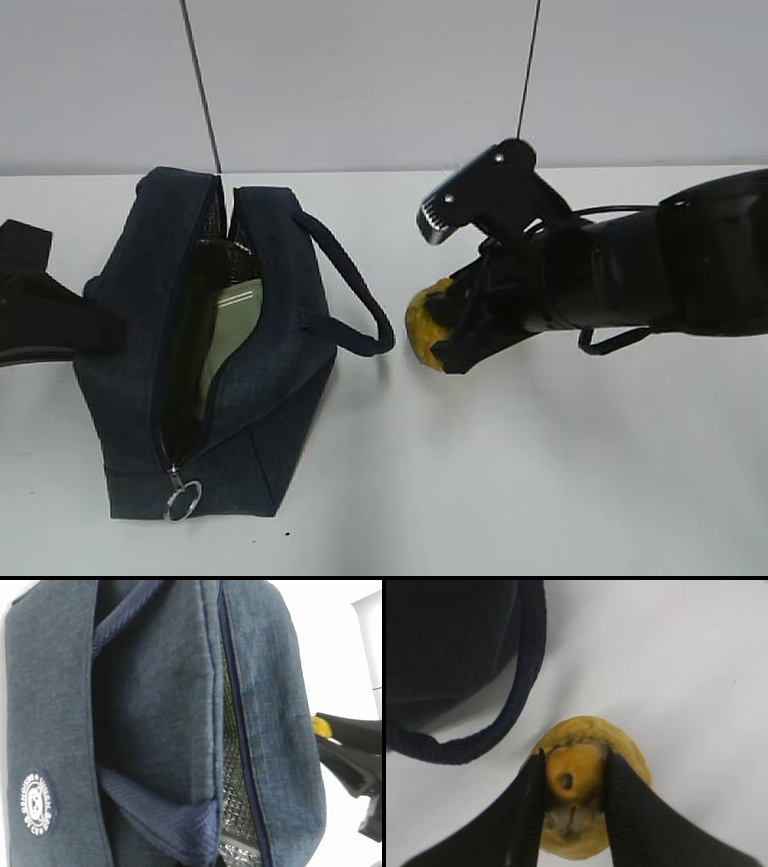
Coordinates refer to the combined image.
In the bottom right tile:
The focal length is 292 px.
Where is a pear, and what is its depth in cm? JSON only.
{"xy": [583, 819], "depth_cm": 10.7}
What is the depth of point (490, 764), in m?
0.232
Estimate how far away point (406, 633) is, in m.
0.133
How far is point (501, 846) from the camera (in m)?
0.062
